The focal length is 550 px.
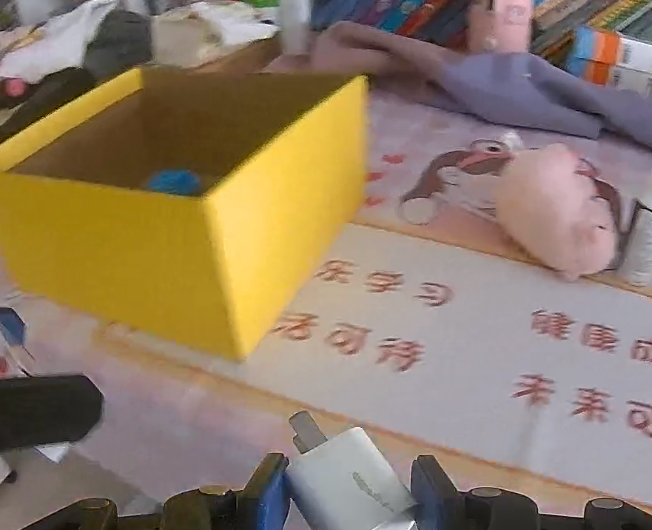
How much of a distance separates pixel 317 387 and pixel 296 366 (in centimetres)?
2.2

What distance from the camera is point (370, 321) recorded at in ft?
1.192

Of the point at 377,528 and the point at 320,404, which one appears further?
the point at 320,404

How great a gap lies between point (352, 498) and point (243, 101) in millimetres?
414

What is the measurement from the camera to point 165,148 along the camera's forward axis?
541 millimetres

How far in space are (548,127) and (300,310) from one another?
1.342 ft

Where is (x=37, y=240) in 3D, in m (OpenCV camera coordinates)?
(-0.204, -0.023, 0.355)

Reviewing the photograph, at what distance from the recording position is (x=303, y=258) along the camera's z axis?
0.390m

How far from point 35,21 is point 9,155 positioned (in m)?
1.045

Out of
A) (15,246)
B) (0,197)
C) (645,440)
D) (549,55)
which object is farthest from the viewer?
(549,55)

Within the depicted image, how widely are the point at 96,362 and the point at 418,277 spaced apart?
0.235m

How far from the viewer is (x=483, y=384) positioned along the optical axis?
315mm

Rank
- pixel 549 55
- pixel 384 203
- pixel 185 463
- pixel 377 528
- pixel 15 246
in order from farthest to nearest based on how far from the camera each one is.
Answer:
pixel 549 55
pixel 384 203
pixel 15 246
pixel 185 463
pixel 377 528

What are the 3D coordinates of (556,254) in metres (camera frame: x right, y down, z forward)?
(0.166, -0.011, 0.376)

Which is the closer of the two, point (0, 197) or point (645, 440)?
point (645, 440)

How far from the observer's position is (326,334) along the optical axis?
0.356 metres

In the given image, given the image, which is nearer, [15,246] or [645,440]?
[645,440]

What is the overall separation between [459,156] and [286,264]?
0.273 m

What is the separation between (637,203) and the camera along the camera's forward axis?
13.97 inches

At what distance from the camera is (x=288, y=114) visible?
460 millimetres

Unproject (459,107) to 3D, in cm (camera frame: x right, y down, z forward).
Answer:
(16.0, -19.6, 64.6)

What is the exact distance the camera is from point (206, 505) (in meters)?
0.089

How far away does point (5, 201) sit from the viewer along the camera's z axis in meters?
0.347
